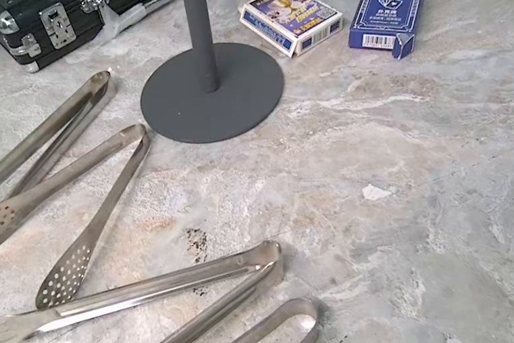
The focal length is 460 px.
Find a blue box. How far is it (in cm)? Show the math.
Location: (383, 28)
Endpoints: (357, 10), (417, 22)
Size in the image = √((417 − 357)² + (22 − 10)²) = 61 px
Actual size ≈ 6.0 cm
Depth = focal length × actual size / size in the image = 460 × 6.0 / 61 = 45.2 cm
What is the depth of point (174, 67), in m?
0.492
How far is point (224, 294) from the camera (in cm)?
32.1
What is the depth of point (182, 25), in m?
0.545
